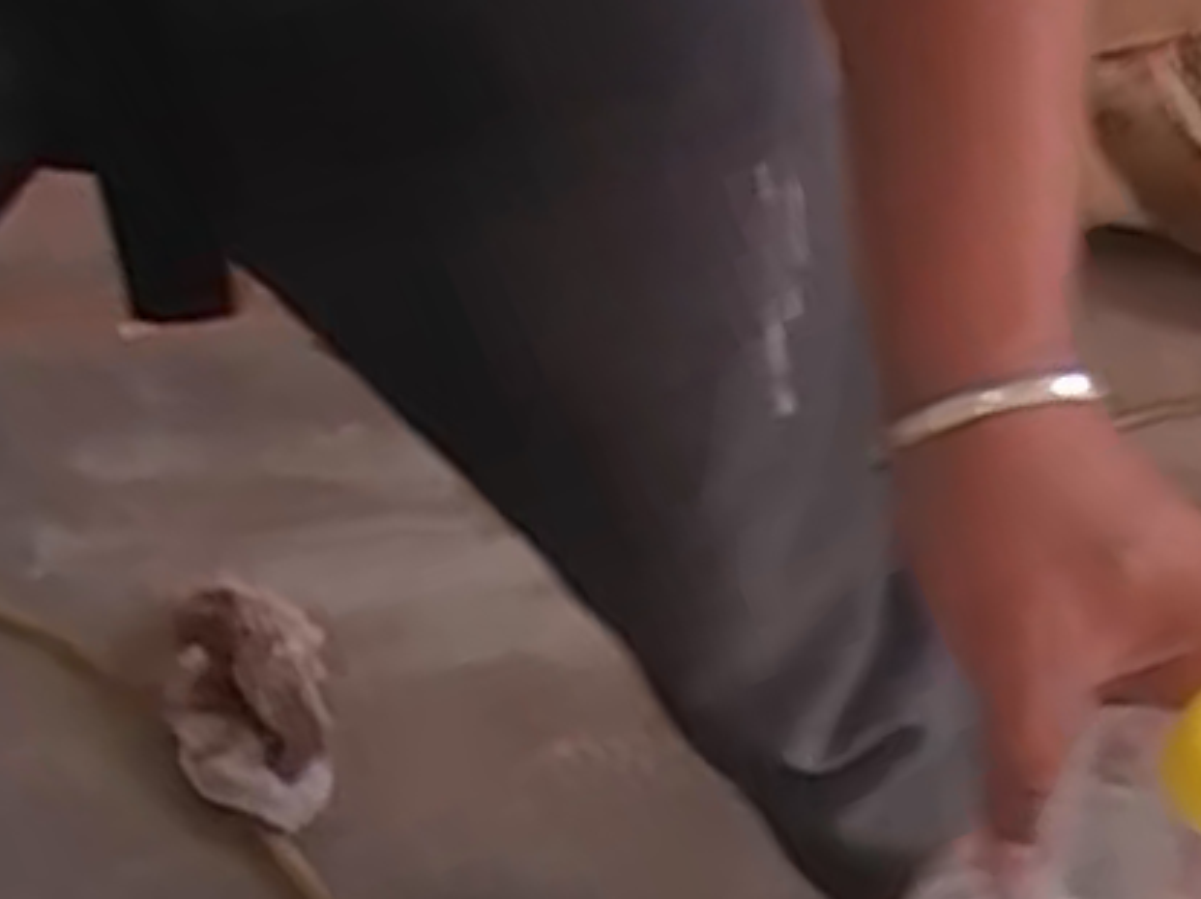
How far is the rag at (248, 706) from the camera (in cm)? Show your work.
Endpoints: (244, 582), (250, 818)
Real size ≈ 15.3 cm
Size in pixels = sqrt((250 - 244)^2 + (818 - 582)^2) = 236 px
Focal length ≈ 1870 px
Depth = focal length * real size / size in pixels = 1870 * 15.3 / 236 = 121.2 cm
